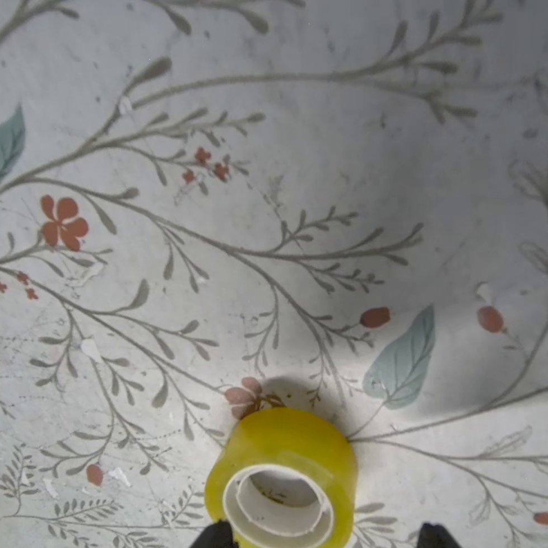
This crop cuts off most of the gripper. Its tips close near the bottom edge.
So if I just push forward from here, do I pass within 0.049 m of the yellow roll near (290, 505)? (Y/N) Y
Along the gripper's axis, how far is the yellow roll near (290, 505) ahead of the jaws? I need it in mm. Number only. 38
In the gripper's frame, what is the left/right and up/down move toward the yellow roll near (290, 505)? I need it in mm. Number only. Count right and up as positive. (-16, -33)
